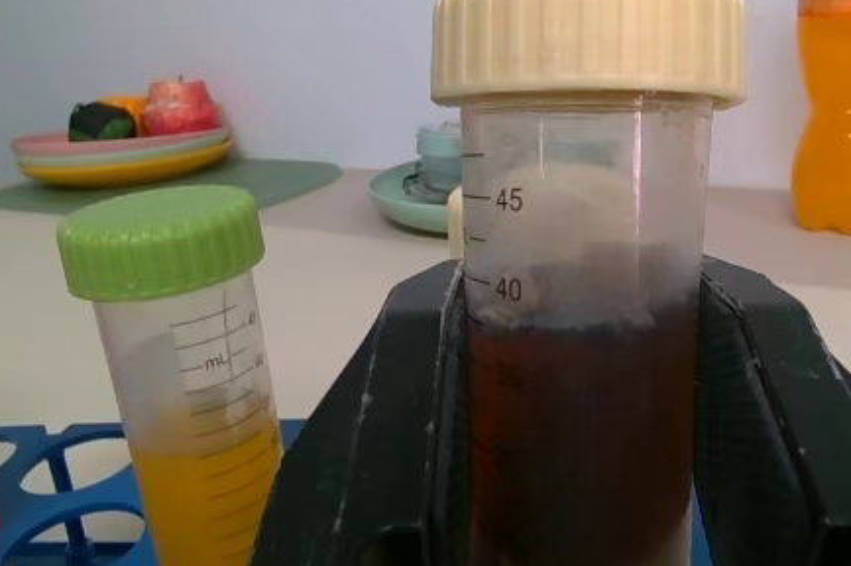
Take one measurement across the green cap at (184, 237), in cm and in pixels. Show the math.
Real span ~ 3.3 cm
Endpoints: (64, 262), (258, 223)
Apparent span = sqrt((258 - 64)**2 + (262 - 223)**2) = 198 px
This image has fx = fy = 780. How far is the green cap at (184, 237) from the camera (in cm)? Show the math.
Depth = focal length * real span / apparent span = 780 * 3.3 / 198 = 13.0 cm
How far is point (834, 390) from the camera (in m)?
0.067
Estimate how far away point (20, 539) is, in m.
0.167
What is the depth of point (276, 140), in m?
0.777
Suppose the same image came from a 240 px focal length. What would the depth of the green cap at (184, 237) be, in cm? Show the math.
Depth = focal length * real span / apparent span = 240 * 3.3 / 198 = 4.0 cm
